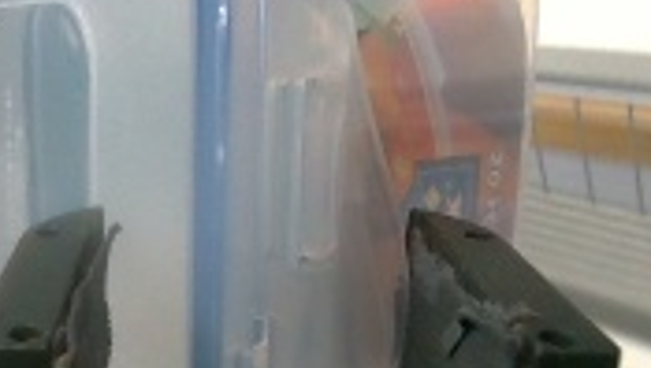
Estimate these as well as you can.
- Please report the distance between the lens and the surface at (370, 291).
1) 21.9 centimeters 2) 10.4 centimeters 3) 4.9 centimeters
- 2
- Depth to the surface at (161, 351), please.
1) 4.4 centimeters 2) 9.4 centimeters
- 2
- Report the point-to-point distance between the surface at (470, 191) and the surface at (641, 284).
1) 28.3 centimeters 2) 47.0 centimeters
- 1
